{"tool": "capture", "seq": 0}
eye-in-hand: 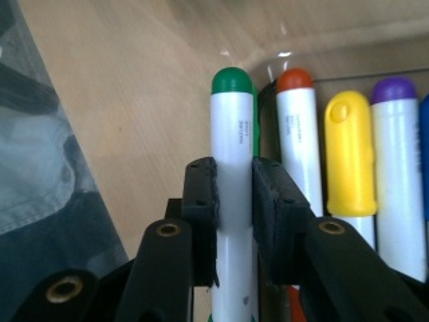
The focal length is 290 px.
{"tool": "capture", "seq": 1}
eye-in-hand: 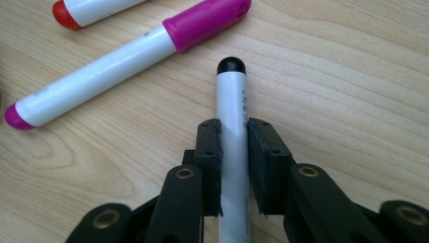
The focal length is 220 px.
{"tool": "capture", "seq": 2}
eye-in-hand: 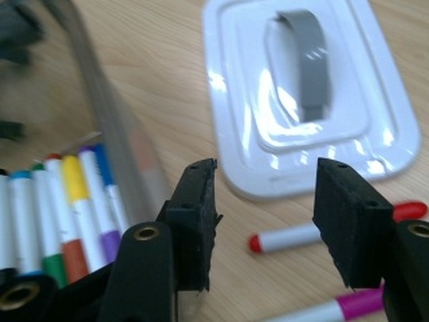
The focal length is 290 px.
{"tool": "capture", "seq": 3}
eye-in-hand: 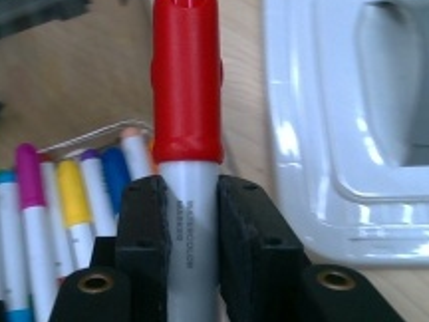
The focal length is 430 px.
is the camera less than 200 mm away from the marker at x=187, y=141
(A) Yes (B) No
A
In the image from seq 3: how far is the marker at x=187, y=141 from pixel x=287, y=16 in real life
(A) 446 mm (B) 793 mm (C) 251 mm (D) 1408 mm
C
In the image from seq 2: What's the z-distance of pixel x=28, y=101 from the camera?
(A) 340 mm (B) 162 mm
A
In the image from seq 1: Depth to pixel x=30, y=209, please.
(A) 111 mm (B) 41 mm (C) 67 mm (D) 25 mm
A
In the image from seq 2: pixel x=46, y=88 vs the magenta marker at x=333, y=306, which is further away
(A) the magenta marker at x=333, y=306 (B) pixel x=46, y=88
B
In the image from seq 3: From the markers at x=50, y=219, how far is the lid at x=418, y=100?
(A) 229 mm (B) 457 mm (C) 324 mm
A
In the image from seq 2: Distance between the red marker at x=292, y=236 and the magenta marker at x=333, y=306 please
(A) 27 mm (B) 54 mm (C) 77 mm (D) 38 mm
B
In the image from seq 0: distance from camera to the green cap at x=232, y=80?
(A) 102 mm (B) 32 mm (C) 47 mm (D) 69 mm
A
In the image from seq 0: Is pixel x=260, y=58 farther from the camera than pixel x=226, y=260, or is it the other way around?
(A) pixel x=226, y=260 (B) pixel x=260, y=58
B
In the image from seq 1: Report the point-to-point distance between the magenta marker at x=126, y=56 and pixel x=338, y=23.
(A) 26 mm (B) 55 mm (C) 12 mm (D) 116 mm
D
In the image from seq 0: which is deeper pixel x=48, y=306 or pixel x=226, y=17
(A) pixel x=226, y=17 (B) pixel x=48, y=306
A
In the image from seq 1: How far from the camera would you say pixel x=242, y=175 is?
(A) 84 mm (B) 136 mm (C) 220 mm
A
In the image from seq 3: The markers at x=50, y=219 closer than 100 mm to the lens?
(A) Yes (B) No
B
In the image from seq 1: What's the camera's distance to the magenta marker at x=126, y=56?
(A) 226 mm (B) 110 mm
B
